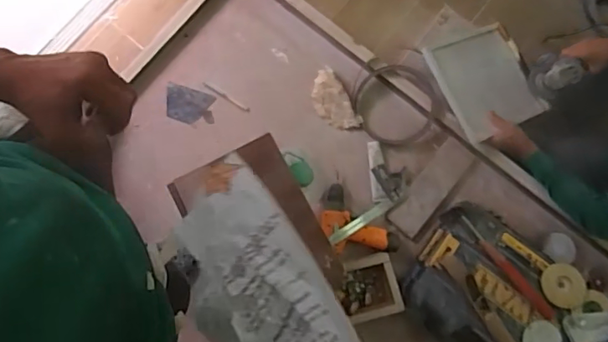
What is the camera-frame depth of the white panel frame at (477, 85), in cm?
150.4
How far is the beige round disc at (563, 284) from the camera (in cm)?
125.9
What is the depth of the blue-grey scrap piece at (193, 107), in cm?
150.5
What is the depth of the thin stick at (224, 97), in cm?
150.3
